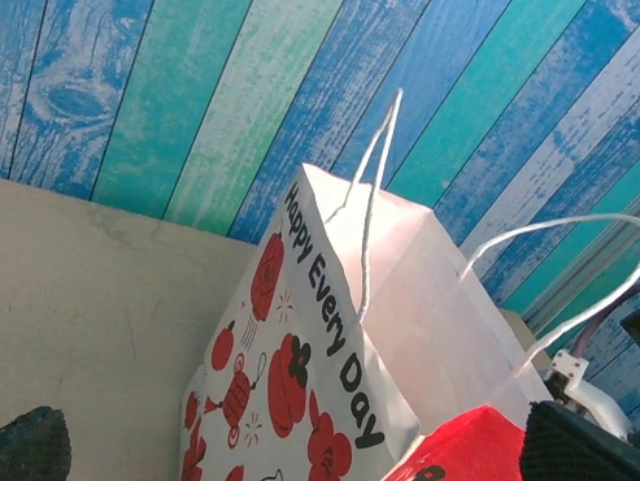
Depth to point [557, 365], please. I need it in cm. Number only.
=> 41
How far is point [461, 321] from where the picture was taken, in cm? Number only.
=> 32
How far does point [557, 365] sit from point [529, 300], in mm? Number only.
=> 638
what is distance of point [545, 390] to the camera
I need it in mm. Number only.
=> 267
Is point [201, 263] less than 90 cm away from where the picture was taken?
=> Yes
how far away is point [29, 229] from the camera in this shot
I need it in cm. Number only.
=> 53
